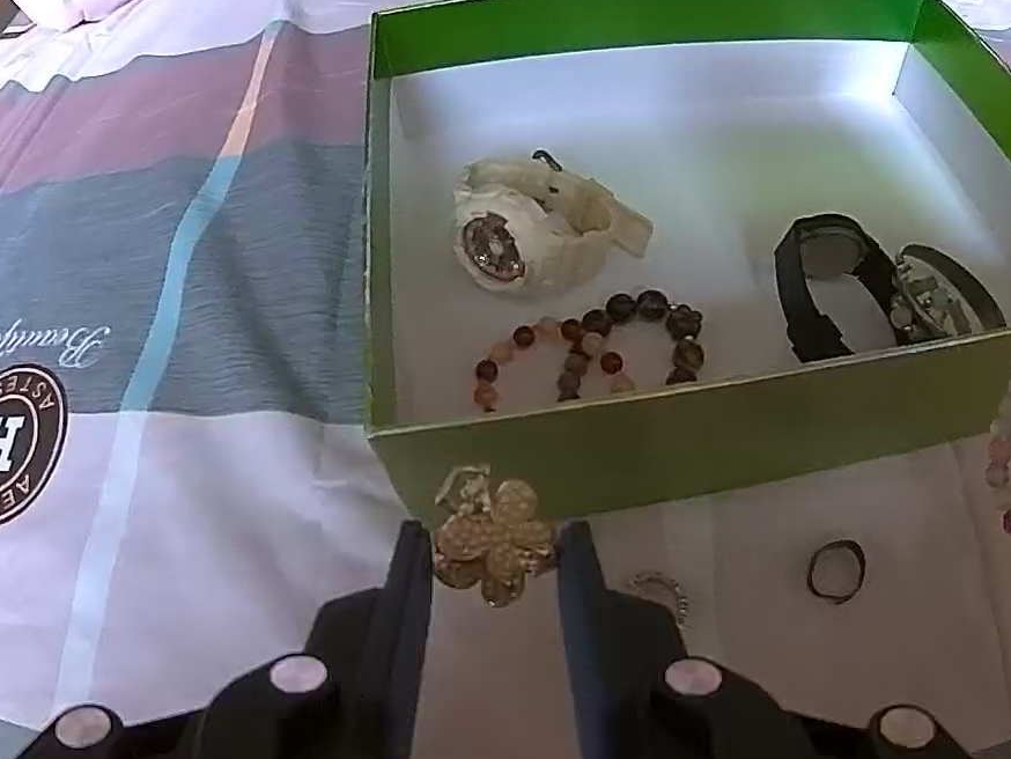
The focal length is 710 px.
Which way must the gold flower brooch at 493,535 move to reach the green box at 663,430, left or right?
Right
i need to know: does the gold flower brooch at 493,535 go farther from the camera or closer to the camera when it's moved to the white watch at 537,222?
Farther
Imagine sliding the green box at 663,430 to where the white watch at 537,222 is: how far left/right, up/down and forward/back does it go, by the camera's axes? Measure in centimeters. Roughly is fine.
Left by 3 centimetres, then up by 7 centimetres, then forward by 7 centimetres
